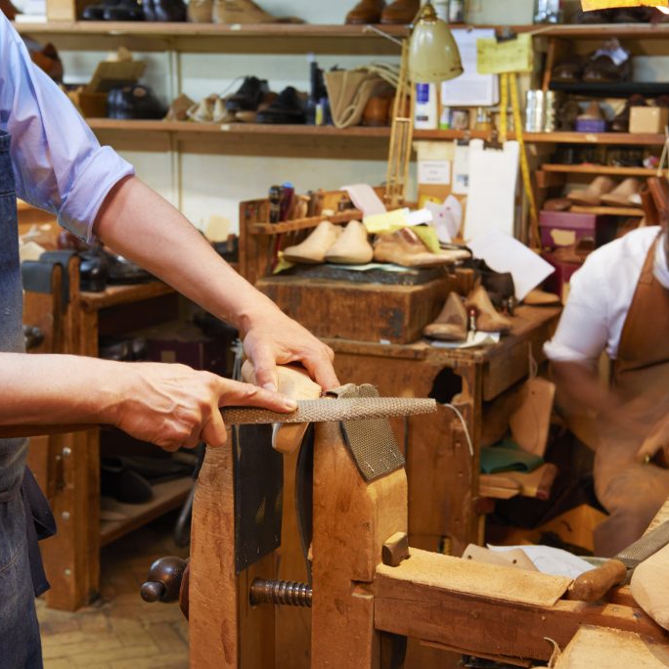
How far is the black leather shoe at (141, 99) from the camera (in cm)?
580.1
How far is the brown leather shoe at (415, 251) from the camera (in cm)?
352.5
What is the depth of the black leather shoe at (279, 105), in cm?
534.8
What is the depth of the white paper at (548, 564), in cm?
214.5
